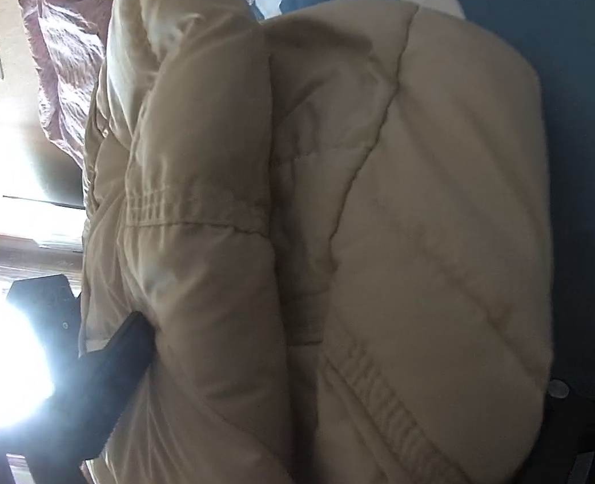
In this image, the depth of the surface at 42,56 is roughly 16.5 inches.
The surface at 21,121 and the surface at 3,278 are 89.6 inches apart.
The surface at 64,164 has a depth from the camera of 42.2 inches.
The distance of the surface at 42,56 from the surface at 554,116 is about 26.6 inches.
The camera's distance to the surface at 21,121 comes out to 29.4 inches.
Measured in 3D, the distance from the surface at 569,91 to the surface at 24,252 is 131.0 inches.
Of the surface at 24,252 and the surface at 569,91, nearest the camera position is the surface at 569,91.
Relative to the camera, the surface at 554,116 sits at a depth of 3.2 inches.
